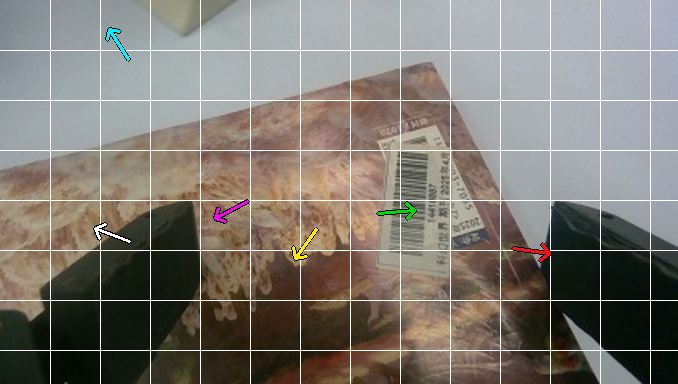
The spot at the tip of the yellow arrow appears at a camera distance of nine centimetres.
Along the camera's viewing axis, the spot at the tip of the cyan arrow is seventeen centimetres out.
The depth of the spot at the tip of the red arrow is eight centimetres.
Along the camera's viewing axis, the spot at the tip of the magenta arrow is nine centimetres out.
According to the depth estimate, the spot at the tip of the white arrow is nine centimetres from the camera.
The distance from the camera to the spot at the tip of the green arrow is nine centimetres.
